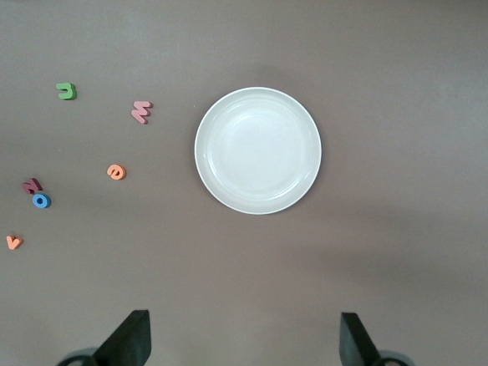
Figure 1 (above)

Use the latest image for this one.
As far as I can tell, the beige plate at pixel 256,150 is 52.2 centimeters from the camera.
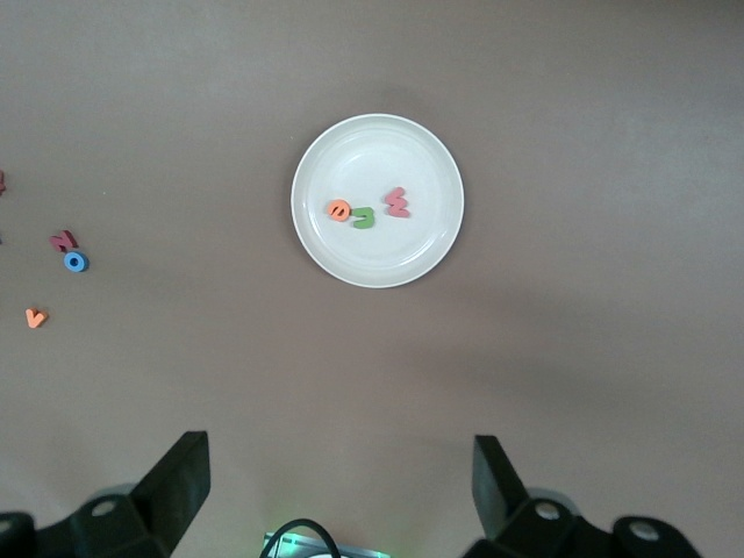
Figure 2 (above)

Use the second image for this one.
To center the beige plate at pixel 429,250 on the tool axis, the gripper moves 8.0 centimeters to the right and 5.2 centimeters up.
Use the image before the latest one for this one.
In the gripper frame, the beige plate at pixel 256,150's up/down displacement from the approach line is 10.0 centimeters up.
